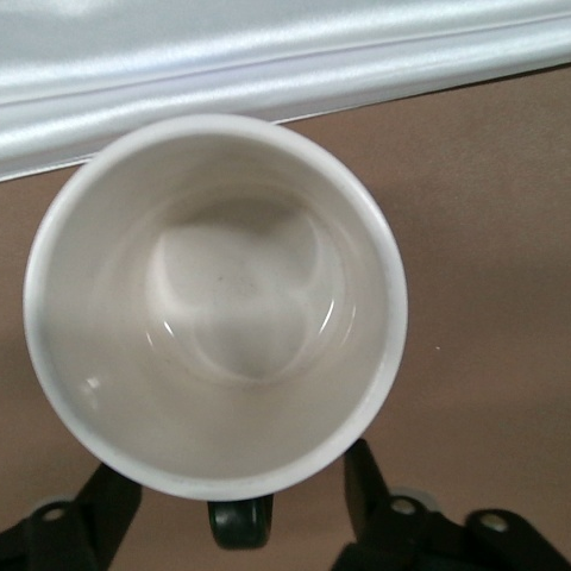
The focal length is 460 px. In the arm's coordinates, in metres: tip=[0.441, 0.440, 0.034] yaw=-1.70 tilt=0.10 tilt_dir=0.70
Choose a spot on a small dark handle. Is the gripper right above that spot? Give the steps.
Small dark handle: pixel (243, 521)
Spot straight below the gripper: (242, 455)
Offset right in the image ~ 0.003 m
Offset up in the image ~ -0.009 m
Image right, in the arm's axes = (cos(yaw), sin(yaw)) = (cos(-1.70), sin(-1.70)) = (-0.129, -0.992)
Image up, in the arm's axes = (-sin(yaw), cos(yaw)) = (0.992, -0.129)
Move = offset right * image right + offset up * image up = 0.003 * (-0.129, -0.992) + (-0.009) * (0.992, -0.129) = (-0.009, -0.002) m
Goal = tip + move = (0.441, 0.440) + (-0.009, -0.002) = (0.432, 0.438) m
Length of the move = sqrt((-0.009)**2 + (-0.002)**2) = 0.009 m
Lined up (within 0.02 m)? 0.009 < 0.02, so yes
